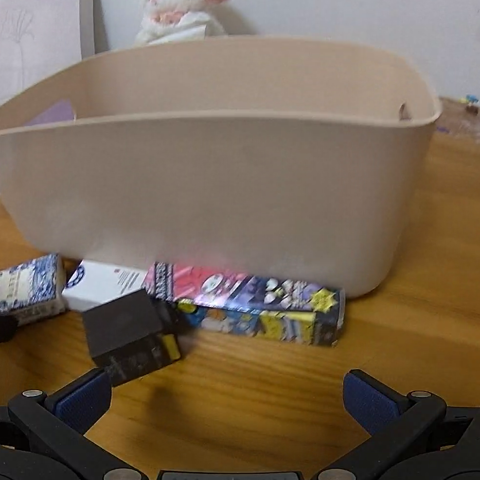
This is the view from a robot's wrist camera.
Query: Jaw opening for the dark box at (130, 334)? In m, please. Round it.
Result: 0.05m
